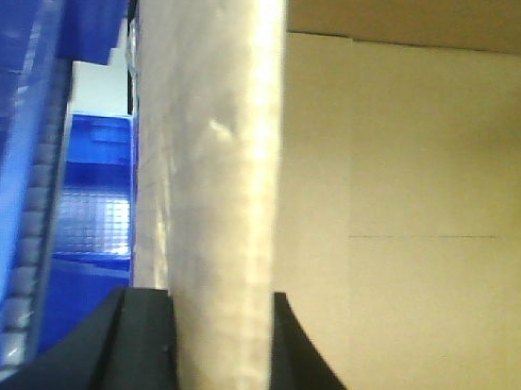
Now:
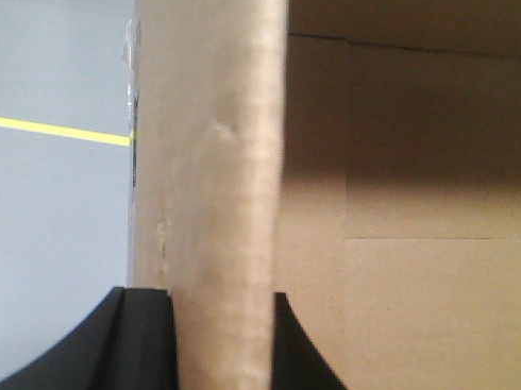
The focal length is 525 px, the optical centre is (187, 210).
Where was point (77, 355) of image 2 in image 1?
on the gripper
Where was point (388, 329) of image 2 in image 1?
[400, 332]
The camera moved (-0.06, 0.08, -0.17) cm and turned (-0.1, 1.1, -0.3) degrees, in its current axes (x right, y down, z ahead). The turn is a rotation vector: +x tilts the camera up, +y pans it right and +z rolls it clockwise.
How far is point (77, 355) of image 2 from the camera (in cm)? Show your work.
Same point in image 1: it moves with the camera, so can't triangulate
Depth by eye ≈ 8.4 cm
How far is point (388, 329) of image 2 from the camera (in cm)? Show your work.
Same point in image 1: (400, 332)
Lens distortion: small
Corrected for the turn = (400, 332) rotated by (0.1, -1.1, 0.3) degrees = (388, 331)
Parallax in y = 331 - 329 = 2 px, too small to triangulate
Depth by eye ≈ 34.1 cm
